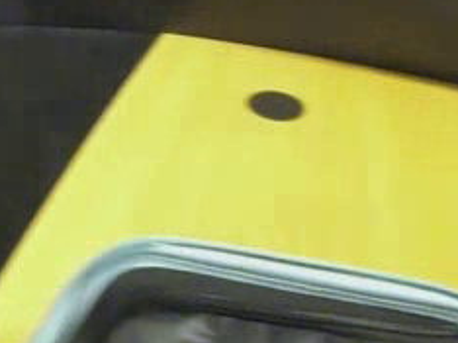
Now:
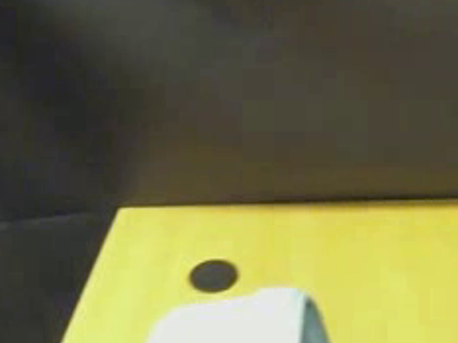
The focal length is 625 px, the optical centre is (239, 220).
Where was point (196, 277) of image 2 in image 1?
[256, 103]
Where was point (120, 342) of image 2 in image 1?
[155, 151]
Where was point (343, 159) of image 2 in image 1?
[429, 26]
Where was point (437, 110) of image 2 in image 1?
out of view
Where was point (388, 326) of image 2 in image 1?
out of view
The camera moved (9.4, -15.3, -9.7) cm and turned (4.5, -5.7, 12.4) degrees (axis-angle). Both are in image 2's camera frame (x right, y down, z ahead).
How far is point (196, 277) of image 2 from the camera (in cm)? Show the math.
Match in image 1: (256, 103)
Lens distortion: too large to triangulate
Depth ≈ 68.9 cm
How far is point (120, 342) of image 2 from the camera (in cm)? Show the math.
Match in image 1: (155, 151)
Lens distortion: too large to triangulate
Depth ≈ 61.5 cm
